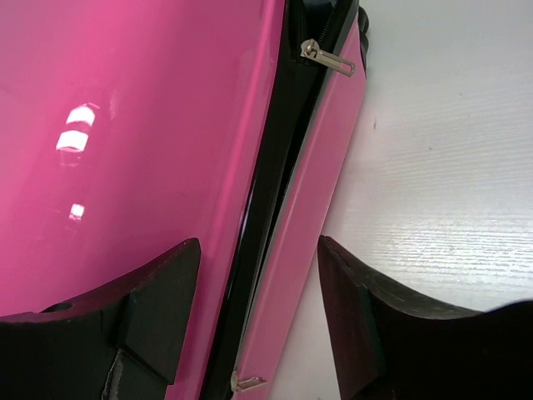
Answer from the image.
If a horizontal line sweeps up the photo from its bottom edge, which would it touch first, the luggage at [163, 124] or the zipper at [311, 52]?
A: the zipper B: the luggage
B
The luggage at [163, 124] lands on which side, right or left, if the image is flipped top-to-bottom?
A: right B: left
B
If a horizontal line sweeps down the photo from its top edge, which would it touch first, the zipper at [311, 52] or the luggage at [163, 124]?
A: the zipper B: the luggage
A
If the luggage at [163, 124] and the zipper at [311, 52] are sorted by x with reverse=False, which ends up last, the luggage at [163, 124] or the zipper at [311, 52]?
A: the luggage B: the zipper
B
